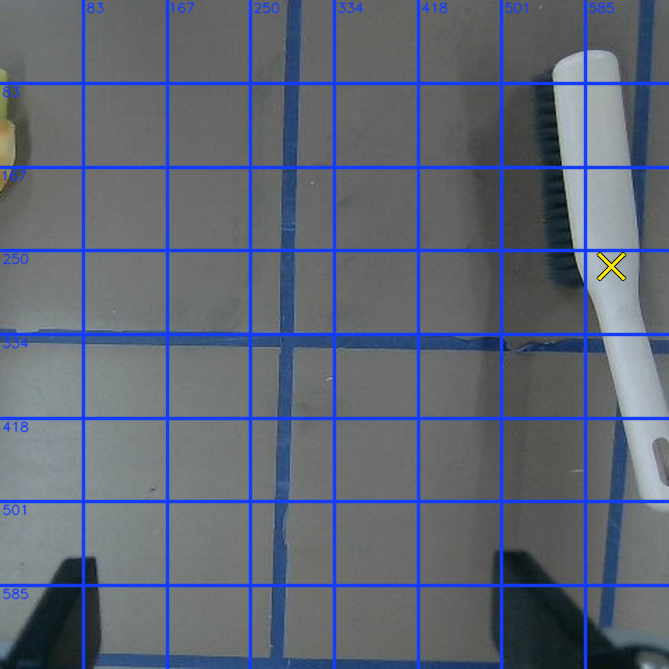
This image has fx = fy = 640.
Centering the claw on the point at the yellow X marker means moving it 21.1 cm to the right and 7.8 cm up.
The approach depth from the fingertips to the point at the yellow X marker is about 23.9 cm.
